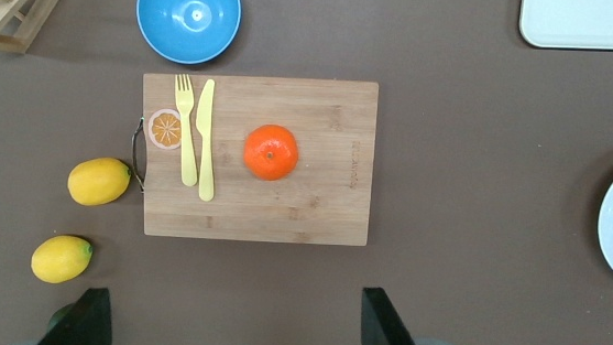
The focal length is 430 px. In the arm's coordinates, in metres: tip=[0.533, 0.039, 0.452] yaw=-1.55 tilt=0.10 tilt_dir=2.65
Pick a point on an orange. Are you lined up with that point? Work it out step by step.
Orange: at (272, 147)
Where the gripper would land: (271, 128)
Error right in the picture ≈ 0.001 m
Error up in the picture ≈ -0.020 m
Picture right, in the arm's axes = (cos(yaw), sin(yaw)) = (cos(-1.55), sin(-1.55)) = (0.021, -1.000)
Picture up, in the arm's axes = (-sin(yaw), cos(yaw)) = (1.000, 0.021)
Move = error right × picture right + error up × picture up = 0.001 × (0.021, -1.000) + (-0.020) × (1.000, 0.021) = (-0.020, -0.001) m
Target = tip + move = (0.533, 0.039) + (-0.020, -0.001) = (0.513, 0.038) m
Distance to move = √((-0.020)² + (-0.001)²) = 0.02002 m
Lined up (within 0.02 m)? 0.02002 ≥ 0.02, so no
